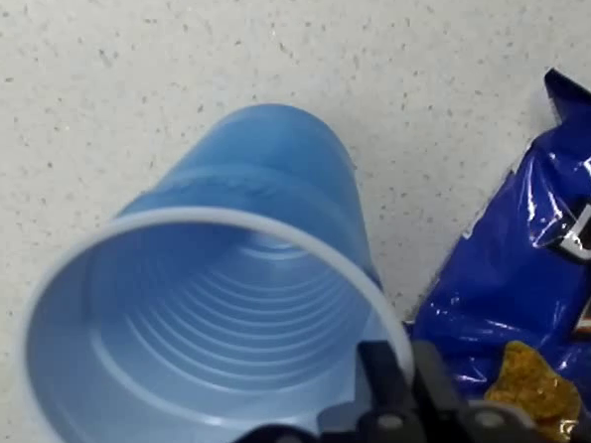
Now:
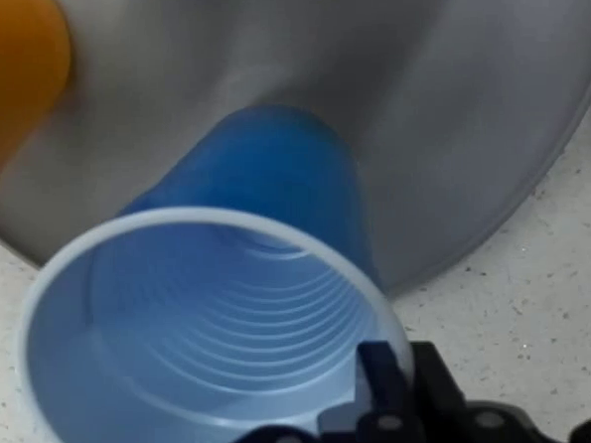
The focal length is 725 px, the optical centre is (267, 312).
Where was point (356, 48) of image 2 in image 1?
out of view
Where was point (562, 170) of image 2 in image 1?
out of view
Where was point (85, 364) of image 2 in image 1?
moved
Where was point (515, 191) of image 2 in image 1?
out of view
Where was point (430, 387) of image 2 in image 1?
on the gripper
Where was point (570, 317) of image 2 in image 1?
out of view
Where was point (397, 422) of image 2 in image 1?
on the gripper
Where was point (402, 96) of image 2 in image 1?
out of view
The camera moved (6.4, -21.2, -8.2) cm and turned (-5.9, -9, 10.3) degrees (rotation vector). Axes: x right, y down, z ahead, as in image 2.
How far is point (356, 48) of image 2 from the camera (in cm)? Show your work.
Match in image 1: out of view, so can't triangulate
Depth ≈ 25.5 cm
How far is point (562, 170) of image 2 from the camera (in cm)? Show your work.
Match in image 1: out of view, so can't triangulate
Depth ≈ 27.5 cm
